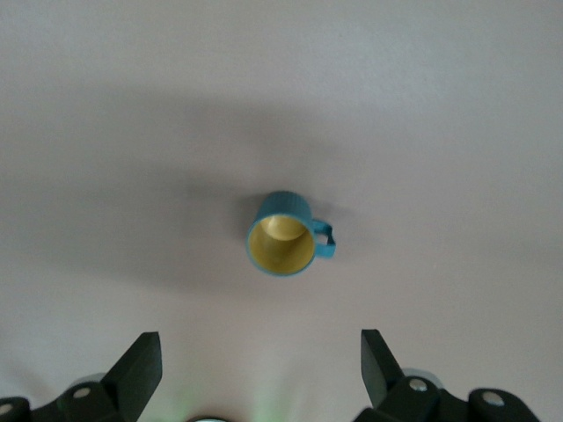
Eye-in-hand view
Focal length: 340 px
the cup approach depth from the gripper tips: 31.8 cm
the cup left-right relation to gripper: right
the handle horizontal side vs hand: right
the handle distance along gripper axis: 25.8 cm
